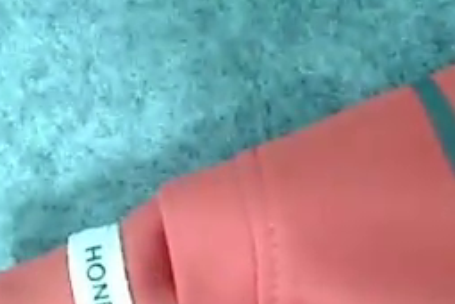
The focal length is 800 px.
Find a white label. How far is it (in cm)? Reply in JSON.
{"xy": [100, 288], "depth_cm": 15.0}
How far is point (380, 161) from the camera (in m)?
0.15
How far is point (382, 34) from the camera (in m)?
0.16
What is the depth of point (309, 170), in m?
0.15
